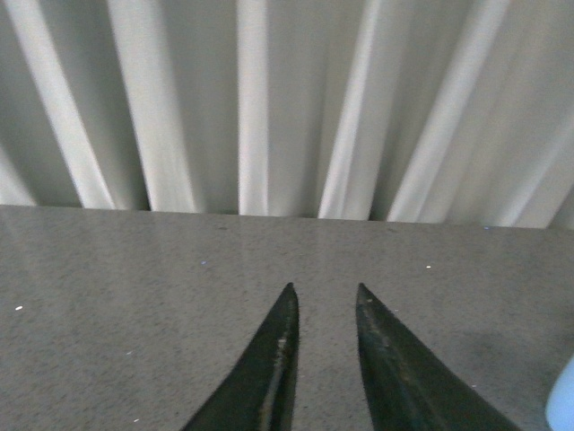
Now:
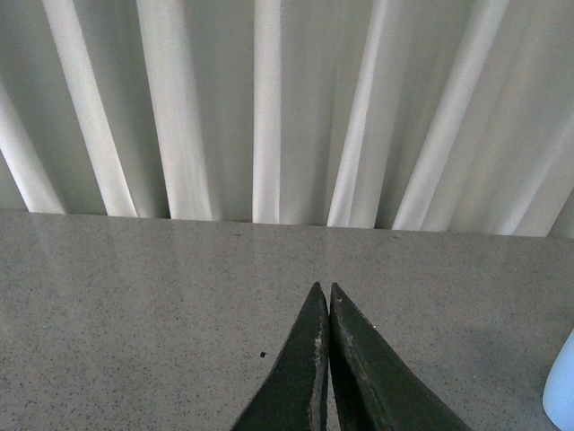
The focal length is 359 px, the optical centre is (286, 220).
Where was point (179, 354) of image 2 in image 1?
[158, 365]
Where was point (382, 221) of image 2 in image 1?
[377, 211]
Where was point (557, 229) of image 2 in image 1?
[557, 220]
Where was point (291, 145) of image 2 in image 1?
[280, 132]
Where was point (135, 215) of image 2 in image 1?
[112, 206]
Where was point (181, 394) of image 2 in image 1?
[159, 412]
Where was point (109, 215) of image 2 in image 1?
[84, 207]
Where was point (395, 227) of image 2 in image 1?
[390, 219]
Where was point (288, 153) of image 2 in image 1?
[276, 142]
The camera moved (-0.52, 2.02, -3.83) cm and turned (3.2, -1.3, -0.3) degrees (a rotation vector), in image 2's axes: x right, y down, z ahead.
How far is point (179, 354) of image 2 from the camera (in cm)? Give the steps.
In image 1: (158, 365)
Lens distortion: small
Without the rotation = (158, 365) rotated by (-3.2, 1.3, 0.3) degrees = (163, 387)
Parallax in y = 387 - 354 = 33 px
Pixels from centre = 387 - 220 = 167 px
Depth = (focal length * move down - pixels from centre * move ahead) / parallax = (359 * 2.02 - 167 * (-3.83)) / 33 = (725.18 - (-639.61)) / 33 = 1364.79 / 33 = 41.4 cm
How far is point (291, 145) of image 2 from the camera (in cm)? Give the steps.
In image 1: (280, 132)
Lens distortion: small
Without the rotation = (280, 132) rotated by (-3.2, 1.3, 0.3) degrees = (289, 153)
Parallax in y = 153 - 145 = 8 px, too small to triangulate
Depth ≈ 55.9 cm
